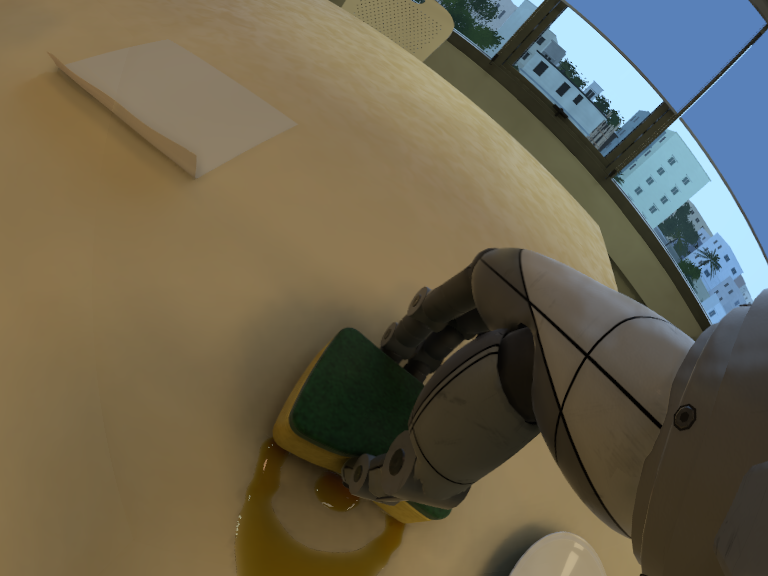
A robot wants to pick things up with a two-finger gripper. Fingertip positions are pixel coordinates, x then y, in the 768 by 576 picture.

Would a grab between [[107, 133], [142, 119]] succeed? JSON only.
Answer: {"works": true}

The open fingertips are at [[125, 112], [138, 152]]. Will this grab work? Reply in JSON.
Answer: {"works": false, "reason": "slips"}

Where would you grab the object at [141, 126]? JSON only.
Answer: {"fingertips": [[97, 132], [164, 130]]}

